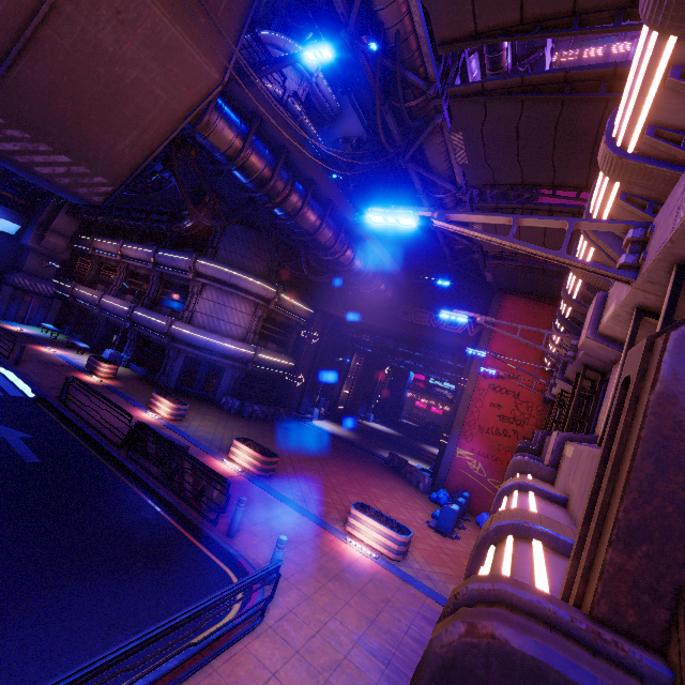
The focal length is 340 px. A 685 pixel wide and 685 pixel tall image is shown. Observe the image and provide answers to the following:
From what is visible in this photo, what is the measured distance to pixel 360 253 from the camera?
19.3m

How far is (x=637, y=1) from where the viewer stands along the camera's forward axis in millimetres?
5652

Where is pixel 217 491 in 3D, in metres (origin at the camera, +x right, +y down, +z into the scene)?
(-3.73, 4.46, 10.24)

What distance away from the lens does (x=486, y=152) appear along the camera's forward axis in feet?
33.0

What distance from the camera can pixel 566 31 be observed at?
6145mm

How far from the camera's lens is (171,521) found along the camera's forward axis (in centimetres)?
940

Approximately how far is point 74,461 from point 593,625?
45.1 ft

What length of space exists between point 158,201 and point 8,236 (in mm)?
15539

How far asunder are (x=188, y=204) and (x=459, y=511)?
16554 millimetres

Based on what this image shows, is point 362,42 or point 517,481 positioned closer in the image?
point 517,481

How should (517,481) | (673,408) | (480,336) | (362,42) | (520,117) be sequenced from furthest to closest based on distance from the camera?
(480,336) > (362,42) > (520,117) > (517,481) > (673,408)

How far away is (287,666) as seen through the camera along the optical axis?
6078 mm

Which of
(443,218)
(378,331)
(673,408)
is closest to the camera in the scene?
(673,408)

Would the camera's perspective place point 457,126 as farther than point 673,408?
Yes

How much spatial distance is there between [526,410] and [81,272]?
1546 inches

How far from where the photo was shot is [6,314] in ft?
92.3

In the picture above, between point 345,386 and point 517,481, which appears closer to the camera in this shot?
point 517,481

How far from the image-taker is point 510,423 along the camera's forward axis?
18672 millimetres

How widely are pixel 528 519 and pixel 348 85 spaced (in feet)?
81.6

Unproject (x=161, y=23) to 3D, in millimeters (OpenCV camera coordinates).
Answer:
(-3687, -6493, 6961)

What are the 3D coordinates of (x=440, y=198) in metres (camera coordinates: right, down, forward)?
(4.52, -6.65, 15.82)

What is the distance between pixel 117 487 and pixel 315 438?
14.8m

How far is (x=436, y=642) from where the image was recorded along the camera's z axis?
0.79m
